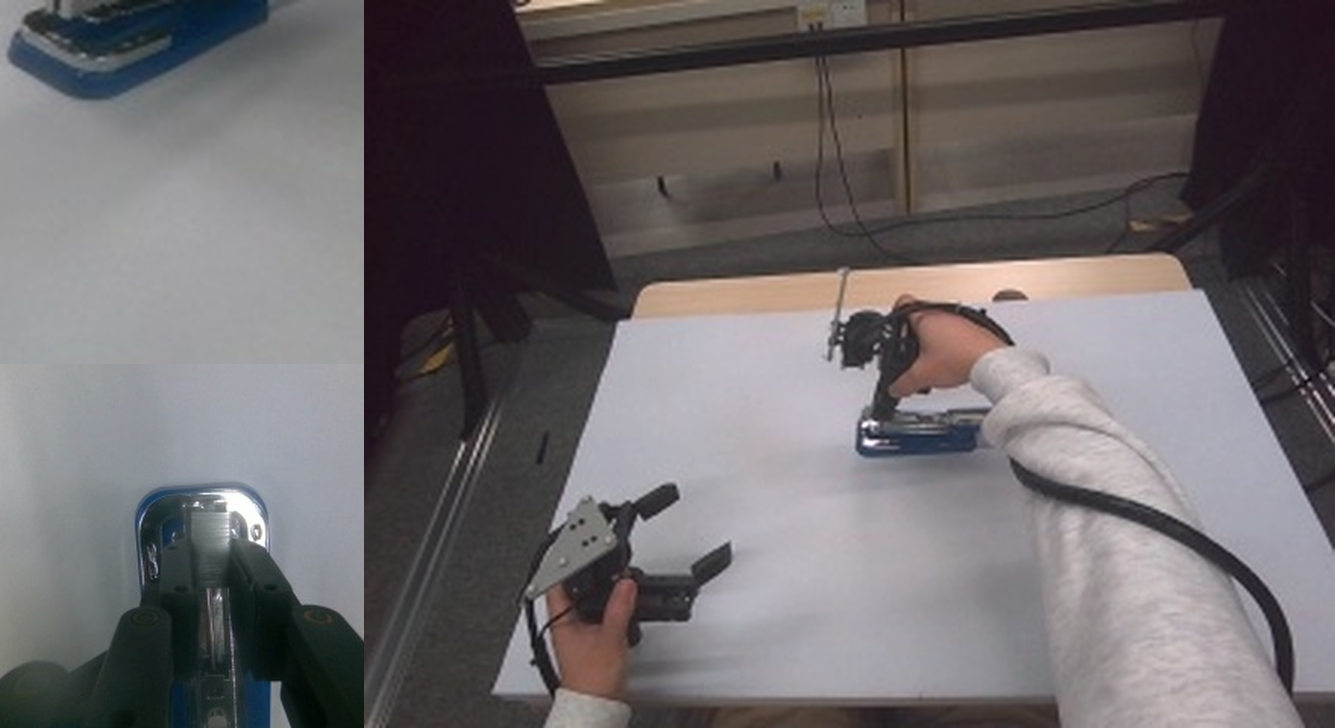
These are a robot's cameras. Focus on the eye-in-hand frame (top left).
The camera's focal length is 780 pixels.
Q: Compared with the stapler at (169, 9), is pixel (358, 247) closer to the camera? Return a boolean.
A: True
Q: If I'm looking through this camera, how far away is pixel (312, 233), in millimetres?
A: 257 millimetres
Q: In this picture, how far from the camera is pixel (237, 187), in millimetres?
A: 271 millimetres
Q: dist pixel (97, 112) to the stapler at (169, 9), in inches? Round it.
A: 3 inches
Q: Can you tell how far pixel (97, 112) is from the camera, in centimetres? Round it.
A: 30 centimetres
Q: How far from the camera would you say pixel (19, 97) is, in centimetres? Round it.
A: 30 centimetres
